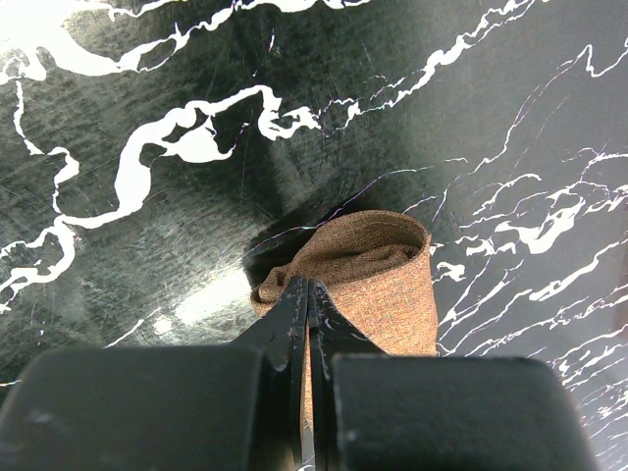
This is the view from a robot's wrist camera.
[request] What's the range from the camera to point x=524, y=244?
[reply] Roughly 22.0 centimeters.
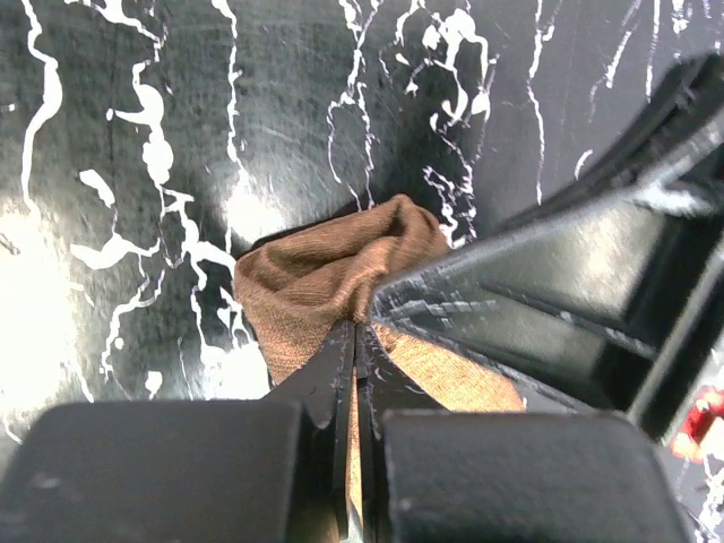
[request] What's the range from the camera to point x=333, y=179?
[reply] Roughly 16.5 centimeters.
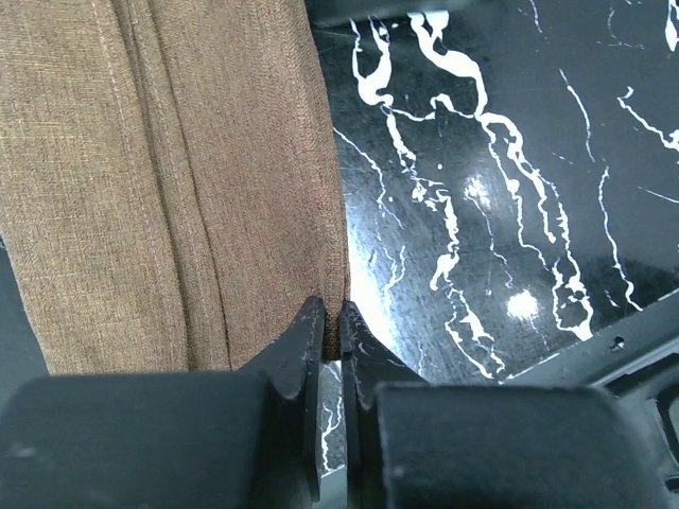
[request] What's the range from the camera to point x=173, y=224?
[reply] Roughly 17.5 centimeters.
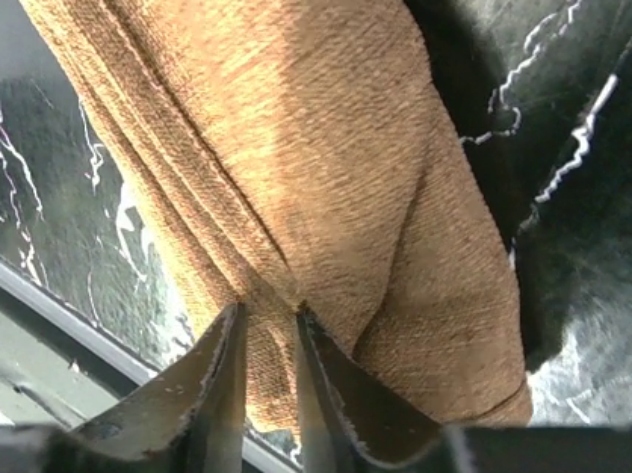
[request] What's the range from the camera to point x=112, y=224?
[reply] Roughly 18.8 centimeters.
